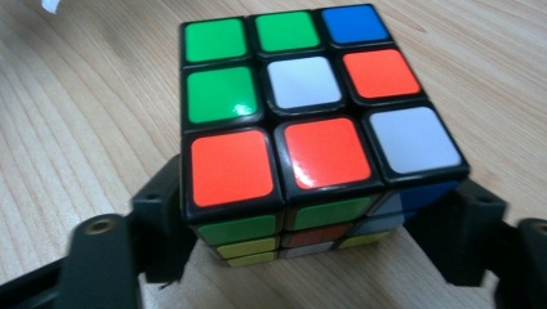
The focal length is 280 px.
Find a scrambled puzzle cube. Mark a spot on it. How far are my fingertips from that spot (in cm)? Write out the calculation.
Where the fingertips would meet: at (295, 175), depth ≈ 11.2 cm
Scrambled puzzle cube: at (321, 153), depth ≈ 5.1 cm
Ahead = object depth - fingertip depth = 5.1 - 11.2 = -6.1 cm
Right of the fingertips ≈ 0.0 cm
Down from the fingertips ≈ -0.8 cm
Total distance = √(ahead² + right² + down²) = √((-6.1)² + 0.0² + (-0.8)²) = 6.2 cm
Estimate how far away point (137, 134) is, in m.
0.124
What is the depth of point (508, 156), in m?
0.119
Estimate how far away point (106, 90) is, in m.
0.137
